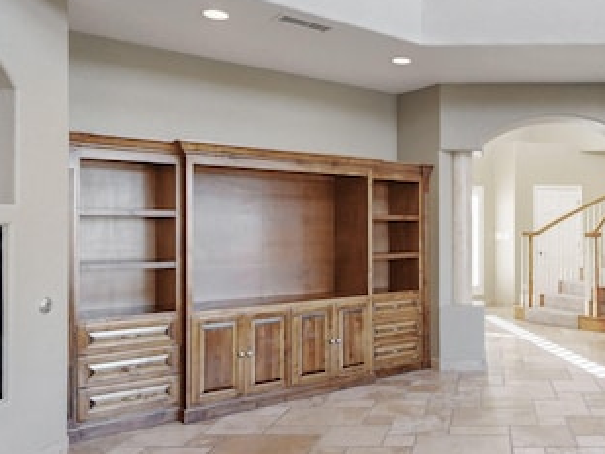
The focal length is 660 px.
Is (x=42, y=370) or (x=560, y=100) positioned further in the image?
(x=560, y=100)

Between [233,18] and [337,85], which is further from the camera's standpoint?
[337,85]

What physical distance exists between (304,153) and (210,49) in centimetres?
107

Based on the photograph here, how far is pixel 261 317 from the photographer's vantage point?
15.9ft

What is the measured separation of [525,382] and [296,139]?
283 cm

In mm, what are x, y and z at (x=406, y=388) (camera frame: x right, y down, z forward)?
(849, 1315, 5405)

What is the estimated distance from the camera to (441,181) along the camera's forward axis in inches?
240

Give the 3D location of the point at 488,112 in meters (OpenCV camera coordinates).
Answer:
(1.69, -1.05, 5.98)

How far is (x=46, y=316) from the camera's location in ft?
11.9

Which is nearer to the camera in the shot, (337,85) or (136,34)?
(136,34)

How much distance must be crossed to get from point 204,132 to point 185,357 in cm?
173

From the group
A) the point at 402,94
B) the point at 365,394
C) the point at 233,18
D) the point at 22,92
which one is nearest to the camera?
the point at 22,92

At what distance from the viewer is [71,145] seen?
402cm

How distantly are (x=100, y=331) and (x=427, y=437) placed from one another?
2.14 m

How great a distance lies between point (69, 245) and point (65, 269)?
1.02 ft

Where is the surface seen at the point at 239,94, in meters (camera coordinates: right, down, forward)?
(-0.50, -1.07, 5.32)

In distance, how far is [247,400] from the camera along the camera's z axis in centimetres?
478

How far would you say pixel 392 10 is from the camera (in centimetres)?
445

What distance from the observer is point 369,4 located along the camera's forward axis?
14.2 ft

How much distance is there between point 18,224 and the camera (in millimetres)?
3428

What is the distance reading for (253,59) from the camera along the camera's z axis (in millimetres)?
5143

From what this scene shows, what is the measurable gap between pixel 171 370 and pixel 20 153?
1.79 meters

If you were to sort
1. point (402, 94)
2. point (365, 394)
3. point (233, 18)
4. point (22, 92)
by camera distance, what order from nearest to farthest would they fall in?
1. point (22, 92)
2. point (233, 18)
3. point (365, 394)
4. point (402, 94)
